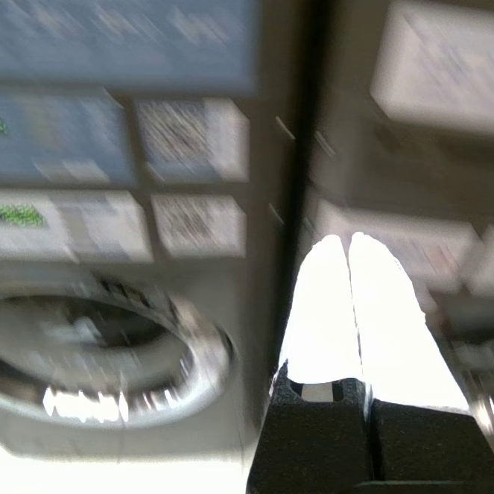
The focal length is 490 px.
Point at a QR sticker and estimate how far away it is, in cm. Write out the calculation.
Location: (200, 220)
Endpoints: (156, 225), (244, 226)
Size in pixels = sqrt((244 - 156)**2 + (226 - 225)**2) = 88 px
Physical size ~ 11.0 cm
Depth = focal length * physical size / size in pixels = 490 * 11.0 / 88 = 61.2 cm
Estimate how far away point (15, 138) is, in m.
0.492
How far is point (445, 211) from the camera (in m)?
0.577
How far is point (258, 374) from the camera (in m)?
0.991
